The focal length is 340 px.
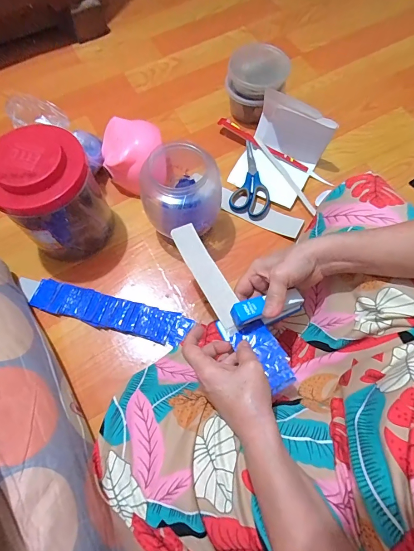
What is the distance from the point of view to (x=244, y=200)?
0.63m

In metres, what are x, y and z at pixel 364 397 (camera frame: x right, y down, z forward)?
(0.167, 0.130, 0.356)

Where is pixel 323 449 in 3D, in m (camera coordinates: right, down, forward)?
(0.120, 0.179, 0.344)

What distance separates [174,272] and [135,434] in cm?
27.4

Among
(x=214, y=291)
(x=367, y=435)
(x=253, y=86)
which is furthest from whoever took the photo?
(x=253, y=86)

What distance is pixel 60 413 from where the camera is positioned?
0.43 metres

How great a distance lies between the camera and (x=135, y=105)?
754mm

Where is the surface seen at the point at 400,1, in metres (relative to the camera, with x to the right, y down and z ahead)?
(0.468, -0.664, 0.812)

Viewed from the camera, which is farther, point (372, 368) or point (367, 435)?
point (372, 368)

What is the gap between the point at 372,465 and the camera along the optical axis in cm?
29.9

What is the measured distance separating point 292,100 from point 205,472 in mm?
568

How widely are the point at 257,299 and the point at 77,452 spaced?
0.969 ft

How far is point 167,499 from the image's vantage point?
32.9 cm

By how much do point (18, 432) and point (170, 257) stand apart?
1.085 feet

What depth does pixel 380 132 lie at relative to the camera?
2.242 ft

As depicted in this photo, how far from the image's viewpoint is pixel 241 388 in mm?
336

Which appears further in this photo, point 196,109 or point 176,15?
point 176,15

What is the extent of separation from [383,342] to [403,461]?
0.15m

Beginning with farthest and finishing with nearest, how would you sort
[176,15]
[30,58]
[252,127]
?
[176,15], [30,58], [252,127]

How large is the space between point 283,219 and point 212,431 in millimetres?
387

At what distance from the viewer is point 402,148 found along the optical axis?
26.22 inches

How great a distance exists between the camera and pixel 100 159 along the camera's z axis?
614mm

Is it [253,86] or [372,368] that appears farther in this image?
[253,86]
